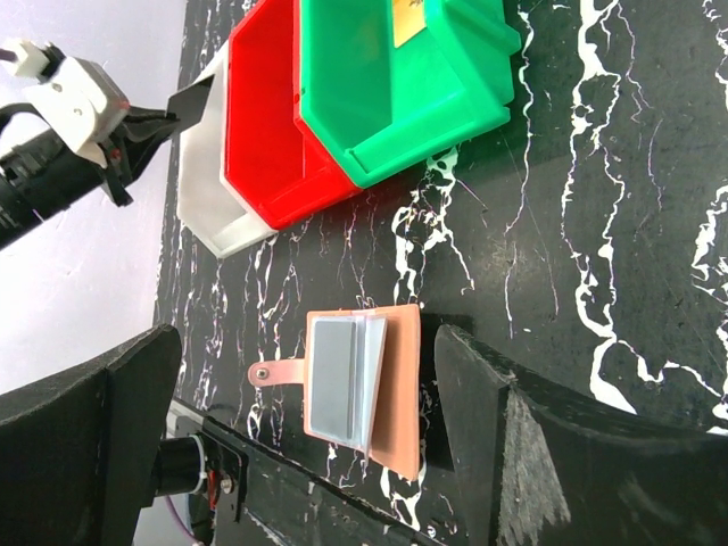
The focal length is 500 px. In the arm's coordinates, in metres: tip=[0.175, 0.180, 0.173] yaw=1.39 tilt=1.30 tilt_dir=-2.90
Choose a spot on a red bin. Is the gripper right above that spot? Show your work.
Red bin: at (299, 184)
Spot straight below the gripper: (583, 349)
Error right in the picture ≈ -0.182 m
Error up in the picture ≈ 0.135 m
Picture right, in the arm's axes = (cos(yaw), sin(yaw)) = (cos(1.39), sin(1.39)) = (0.180, 0.984)
Picture up, in the arm's axes = (-sin(yaw), cos(yaw)) = (-0.984, 0.180)
Move = error right × picture right + error up × picture up = -0.182 × (0.180, 0.984) + 0.135 × (-0.984, 0.180) = (-0.166, -0.155) m
Goal = tip + move = (0.175, 0.180) + (-0.166, -0.155) = (0.009, 0.025) m
Length of the move = √((-0.166)² + (-0.155)²) = 0.227 m
Lined up (within 0.02 m)? 0.227 ≥ 0.02, so no
